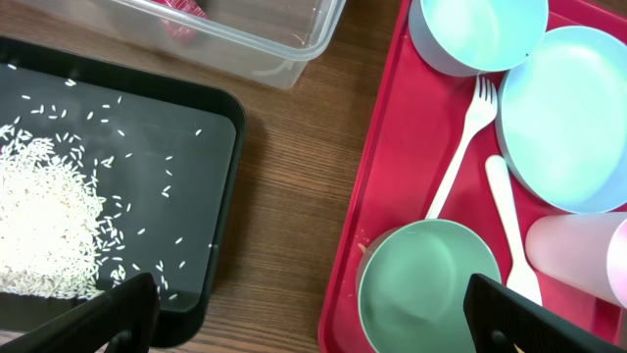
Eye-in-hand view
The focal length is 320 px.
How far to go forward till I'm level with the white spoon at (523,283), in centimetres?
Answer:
The white spoon at (523,283) is 15.5 centimetres ahead.
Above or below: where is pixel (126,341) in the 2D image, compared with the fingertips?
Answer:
Pixel (126,341) appears below the fingertips in the 2D image.
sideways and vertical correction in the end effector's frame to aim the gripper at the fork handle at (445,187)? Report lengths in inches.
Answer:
Shift 4.8 inches right and 2.5 inches down.
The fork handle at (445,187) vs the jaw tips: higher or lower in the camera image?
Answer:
In the camera image, the fork handle at (445,187) appears higher than the jaw tips.
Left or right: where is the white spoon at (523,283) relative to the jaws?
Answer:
Right, that's it.
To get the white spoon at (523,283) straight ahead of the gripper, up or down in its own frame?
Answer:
It's down.
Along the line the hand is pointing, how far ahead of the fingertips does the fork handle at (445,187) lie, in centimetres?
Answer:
About 18.7 centimetres along the axis.
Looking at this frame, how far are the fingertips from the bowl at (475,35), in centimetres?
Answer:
Around 31.9 centimetres, I'd say.
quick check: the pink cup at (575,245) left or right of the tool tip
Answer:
For the pink cup at (575,245), it's right.
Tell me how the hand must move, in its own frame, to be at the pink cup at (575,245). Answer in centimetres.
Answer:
Shift 21.3 centimetres right, 8.9 centimetres down and 13.5 centimetres forward.
